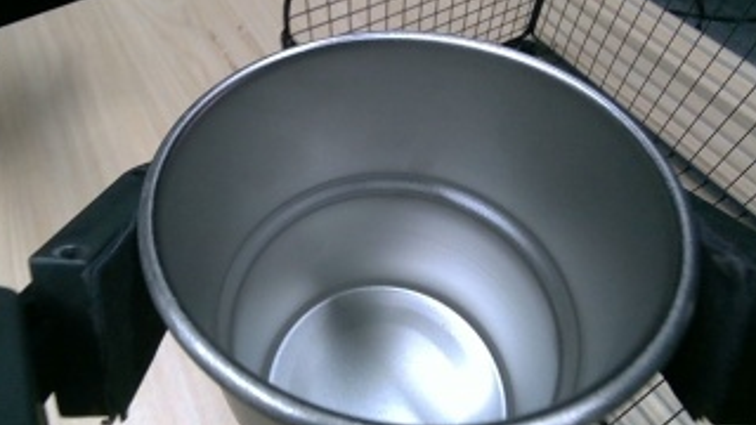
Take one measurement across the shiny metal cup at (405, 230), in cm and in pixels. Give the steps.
Actual size ≈ 6.9 cm
Endpoints: (140, 232), (690, 228)
Size in pixels = √((690 - 140)² + (232 - 228)²) = 550 px
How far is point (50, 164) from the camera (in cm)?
35.7
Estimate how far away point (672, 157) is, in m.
0.337
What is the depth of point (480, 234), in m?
0.106
